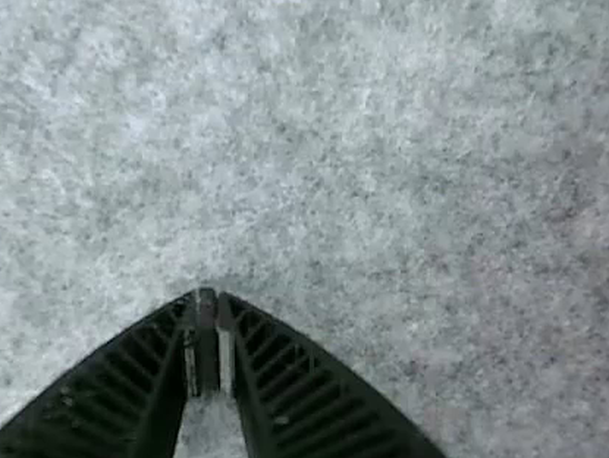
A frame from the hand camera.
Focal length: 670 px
Prompt: What distance separates the spot at 580,339 from the camera, in inches? Reply in plain English.
Response: Looking through the camera, the spot at 580,339 is about 5.0 inches away.

Prompt: Camera-to-spot at 482,291 range, in inches? Reply in plain English.
Response: As far as I can tell, the spot at 482,291 is 4.9 inches from the camera.

Prompt: For this image, determine the depth of the spot at 536,423. (in inches) Reply in plain English.
Response: The depth of the spot at 536,423 is 5.0 inches.

Prompt: Estimate the distance between the camera and the spot at 41,151. (in inches) Reply in plain English.
Response: In this image, the depth of the spot at 41,151 is roughly 4.4 inches.

Prompt: Is the spot at 163,2 nearer than 2 inches to the camera or not? Answer yes or no.
Response: no

Prompt: Along the viewing direction, how far away is the spot at 182,220, in inches? Reply in plain English.
Response: Along the camera's viewing axis, the spot at 182,220 is 4.5 inches out.

Prompt: What's the camera's distance to the spot at 50,122, in inches? Reply in plain English.
Response: The spot at 50,122 is at a depth of 4.4 inches.

Prompt: Between the spot at 163,2 and the spot at 580,339, what's the distance, in inches? Reply in plain English.
Response: The segment joining the spot at 163,2 and the spot at 580,339 has a length of 3.7 inches.

